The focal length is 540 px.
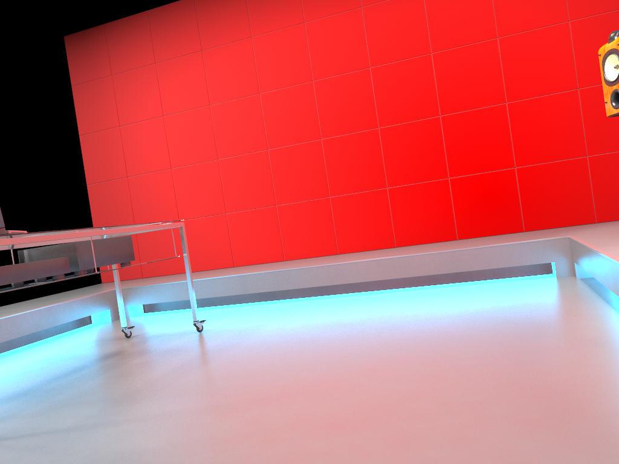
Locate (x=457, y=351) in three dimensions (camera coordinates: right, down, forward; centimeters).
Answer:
(57, 46, 204)

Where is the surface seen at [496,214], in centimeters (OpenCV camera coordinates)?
(146, -14, 418)

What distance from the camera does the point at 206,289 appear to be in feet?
13.5

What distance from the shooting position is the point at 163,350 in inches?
113

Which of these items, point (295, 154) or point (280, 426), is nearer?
point (280, 426)

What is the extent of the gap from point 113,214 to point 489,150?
3555mm

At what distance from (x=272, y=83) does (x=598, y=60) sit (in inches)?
100

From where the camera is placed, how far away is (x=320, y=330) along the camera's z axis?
2.81 metres

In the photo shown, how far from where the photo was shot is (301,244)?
4.71 m

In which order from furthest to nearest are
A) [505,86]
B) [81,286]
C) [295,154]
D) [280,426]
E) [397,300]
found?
[81,286], [295,154], [505,86], [397,300], [280,426]

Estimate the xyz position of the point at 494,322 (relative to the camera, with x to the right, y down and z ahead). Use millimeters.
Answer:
(839, 409, 2427)

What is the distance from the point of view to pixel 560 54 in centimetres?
396

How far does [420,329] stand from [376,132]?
232 centimetres

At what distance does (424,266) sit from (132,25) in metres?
3.62

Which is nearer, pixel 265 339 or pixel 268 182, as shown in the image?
pixel 265 339

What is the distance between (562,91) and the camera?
3.98 meters

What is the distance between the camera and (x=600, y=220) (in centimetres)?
395

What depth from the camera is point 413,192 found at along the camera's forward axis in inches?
172

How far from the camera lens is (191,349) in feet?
9.17

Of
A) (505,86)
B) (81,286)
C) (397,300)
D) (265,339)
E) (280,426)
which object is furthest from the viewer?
(81,286)

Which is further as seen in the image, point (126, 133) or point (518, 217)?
point (126, 133)

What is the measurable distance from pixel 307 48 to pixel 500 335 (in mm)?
3207

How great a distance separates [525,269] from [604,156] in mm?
1128
